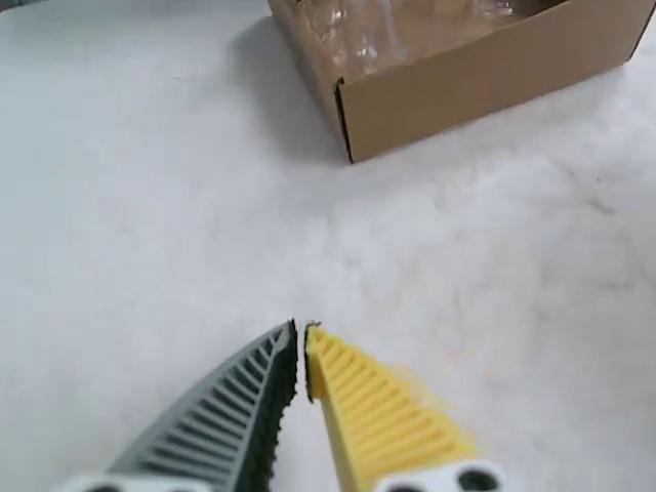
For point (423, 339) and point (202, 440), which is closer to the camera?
point (202, 440)

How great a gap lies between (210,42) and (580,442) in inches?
11.83

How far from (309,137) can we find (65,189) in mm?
137

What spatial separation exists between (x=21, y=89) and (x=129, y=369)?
23.4 cm

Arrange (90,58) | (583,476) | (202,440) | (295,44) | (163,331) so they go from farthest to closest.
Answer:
(90,58) > (295,44) > (163,331) > (583,476) > (202,440)

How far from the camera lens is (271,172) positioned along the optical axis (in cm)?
23.9

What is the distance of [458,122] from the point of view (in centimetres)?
23.1

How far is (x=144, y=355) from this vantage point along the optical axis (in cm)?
19.6

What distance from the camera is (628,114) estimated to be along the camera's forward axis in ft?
0.733

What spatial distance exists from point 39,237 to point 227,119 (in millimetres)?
116

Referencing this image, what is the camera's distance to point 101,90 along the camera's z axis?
0.297m

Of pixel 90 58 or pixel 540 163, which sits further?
pixel 90 58

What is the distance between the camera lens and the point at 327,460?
0.164m

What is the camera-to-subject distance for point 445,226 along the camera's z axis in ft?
0.679

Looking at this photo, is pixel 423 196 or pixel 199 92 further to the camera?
pixel 199 92

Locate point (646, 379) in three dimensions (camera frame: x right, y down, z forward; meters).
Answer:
(0.111, 0.046, 0.162)

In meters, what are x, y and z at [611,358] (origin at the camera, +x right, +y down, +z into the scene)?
(0.102, 0.040, 0.168)

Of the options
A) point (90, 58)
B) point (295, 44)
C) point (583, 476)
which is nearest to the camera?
point (583, 476)

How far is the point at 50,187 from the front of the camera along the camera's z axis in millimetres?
257

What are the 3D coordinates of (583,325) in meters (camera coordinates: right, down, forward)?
(0.096, 0.029, 0.175)

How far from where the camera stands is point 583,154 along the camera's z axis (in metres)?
0.215

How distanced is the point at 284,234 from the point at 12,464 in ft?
0.466

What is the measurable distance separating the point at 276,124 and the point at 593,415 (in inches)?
7.87
